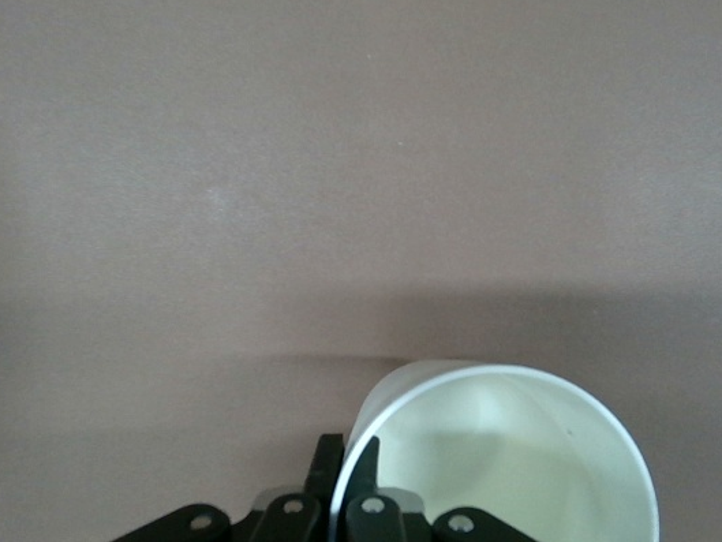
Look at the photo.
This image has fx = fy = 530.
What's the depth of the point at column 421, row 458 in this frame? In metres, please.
Roughly 0.204 m
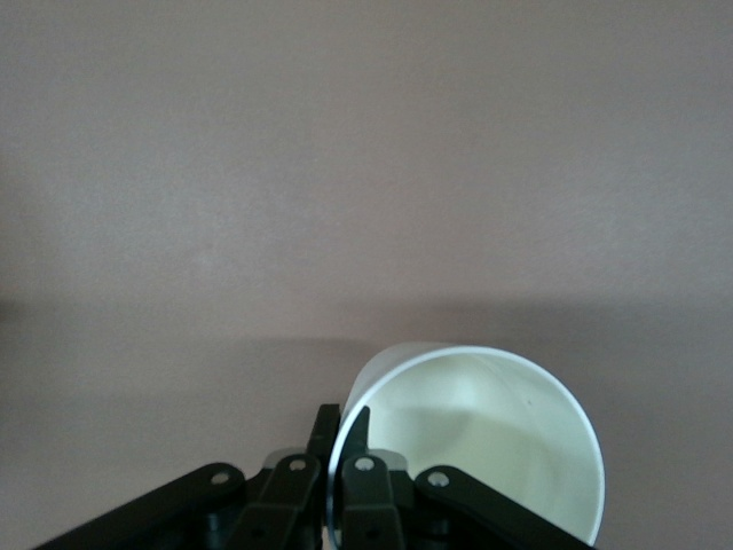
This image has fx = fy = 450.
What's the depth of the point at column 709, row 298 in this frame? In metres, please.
Roughly 0.244 m
